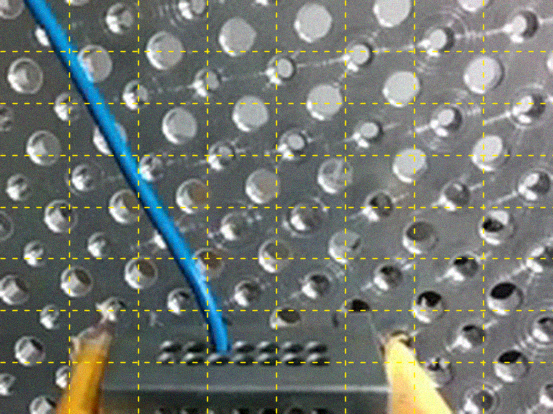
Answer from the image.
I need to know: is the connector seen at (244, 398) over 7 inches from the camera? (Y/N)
N
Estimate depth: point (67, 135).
approx. 8.8 inches
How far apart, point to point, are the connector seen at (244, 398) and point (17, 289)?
approx. 5.8 inches
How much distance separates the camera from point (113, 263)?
approx. 9.1 inches
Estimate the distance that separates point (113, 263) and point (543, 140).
approx. 4.8 inches
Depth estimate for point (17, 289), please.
approx. 9.4 inches
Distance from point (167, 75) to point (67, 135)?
approx. 1.3 inches
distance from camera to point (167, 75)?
approx. 8.6 inches
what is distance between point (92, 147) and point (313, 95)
approx. 2.5 inches
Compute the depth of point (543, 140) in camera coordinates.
approx. 8.4 inches
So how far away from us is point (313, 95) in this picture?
approx. 8.5 inches
